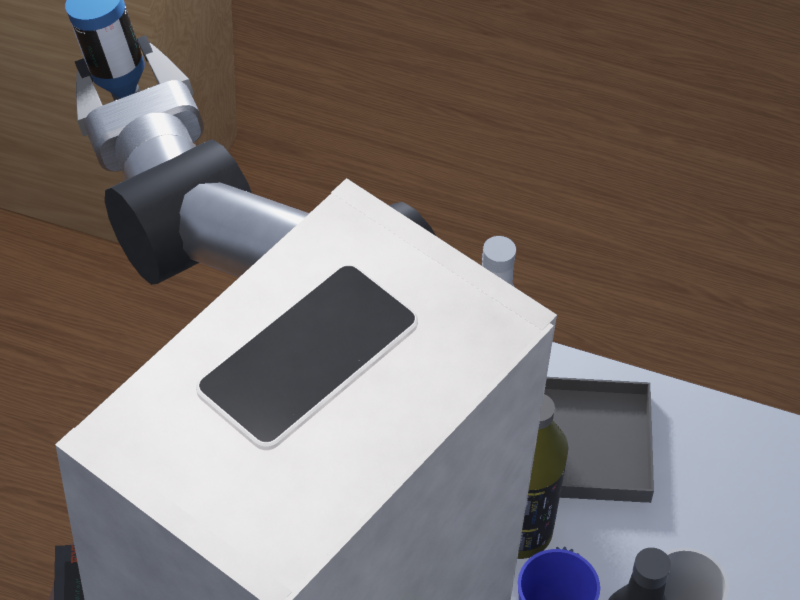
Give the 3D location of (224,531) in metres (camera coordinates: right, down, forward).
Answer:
(-0.112, 0.148, 1.308)

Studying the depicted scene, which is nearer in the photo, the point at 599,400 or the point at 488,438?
the point at 488,438

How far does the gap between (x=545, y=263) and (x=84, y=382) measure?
0.771m

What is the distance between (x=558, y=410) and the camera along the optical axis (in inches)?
80.79

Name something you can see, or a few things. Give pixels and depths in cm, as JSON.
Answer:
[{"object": "tray", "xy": [605, 438], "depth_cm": 203.4}, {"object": "bottle", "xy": [107, 44], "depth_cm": 209.2}]

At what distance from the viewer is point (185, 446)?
134.5cm

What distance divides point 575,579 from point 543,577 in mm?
29

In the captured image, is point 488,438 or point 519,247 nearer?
point 488,438

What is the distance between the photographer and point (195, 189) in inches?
75.24

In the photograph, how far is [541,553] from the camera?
184.5 centimetres

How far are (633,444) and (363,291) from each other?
684 mm

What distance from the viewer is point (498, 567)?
1.645 meters

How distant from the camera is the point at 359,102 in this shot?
3547 mm

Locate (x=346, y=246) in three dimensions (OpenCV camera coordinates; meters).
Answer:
(-0.038, -0.038, 1.448)

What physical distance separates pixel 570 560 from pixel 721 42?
6.511 ft

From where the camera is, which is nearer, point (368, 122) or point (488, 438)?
point (488, 438)

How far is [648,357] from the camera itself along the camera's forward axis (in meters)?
3.245

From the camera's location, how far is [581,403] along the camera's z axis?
2058mm
